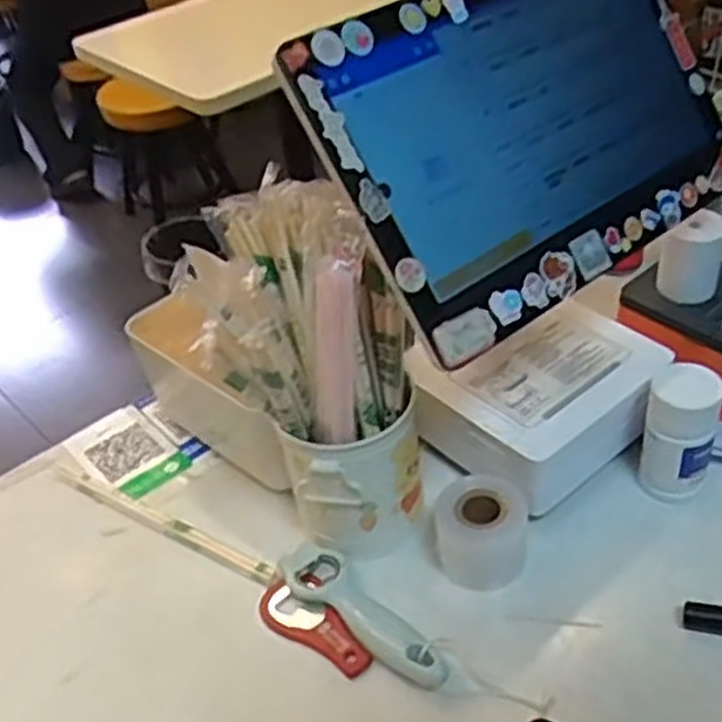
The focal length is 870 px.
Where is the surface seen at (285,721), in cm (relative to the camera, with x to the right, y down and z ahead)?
(-4.5, 21.8, 51.7)

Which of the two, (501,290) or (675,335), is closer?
(501,290)

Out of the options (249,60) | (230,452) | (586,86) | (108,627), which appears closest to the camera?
(586,86)

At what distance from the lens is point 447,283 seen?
469mm

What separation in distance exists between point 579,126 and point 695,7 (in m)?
1.307

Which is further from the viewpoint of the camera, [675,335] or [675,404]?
[675,335]

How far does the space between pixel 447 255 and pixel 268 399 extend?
0.446ft

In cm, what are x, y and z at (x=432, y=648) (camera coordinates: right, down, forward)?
(4.4, 17.6, 51.7)

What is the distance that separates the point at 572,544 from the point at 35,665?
36.0 centimetres

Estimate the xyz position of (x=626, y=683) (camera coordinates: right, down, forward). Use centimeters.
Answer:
(16.3, 19.9, 50.8)

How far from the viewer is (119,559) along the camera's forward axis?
0.630m

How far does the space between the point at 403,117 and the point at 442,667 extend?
0.316 metres

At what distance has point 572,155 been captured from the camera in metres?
0.526

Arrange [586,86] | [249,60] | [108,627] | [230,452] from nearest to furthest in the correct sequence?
[586,86] → [108,627] → [230,452] → [249,60]

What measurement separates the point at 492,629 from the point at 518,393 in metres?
0.168

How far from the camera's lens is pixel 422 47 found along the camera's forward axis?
0.486 m

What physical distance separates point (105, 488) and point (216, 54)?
1.862 meters

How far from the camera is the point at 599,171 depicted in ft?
1.754

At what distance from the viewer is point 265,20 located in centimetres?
229.6

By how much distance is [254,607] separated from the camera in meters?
0.581

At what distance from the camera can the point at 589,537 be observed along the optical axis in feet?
1.909

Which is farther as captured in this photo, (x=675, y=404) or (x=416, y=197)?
(x=675, y=404)

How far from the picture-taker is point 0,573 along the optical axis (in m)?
0.637
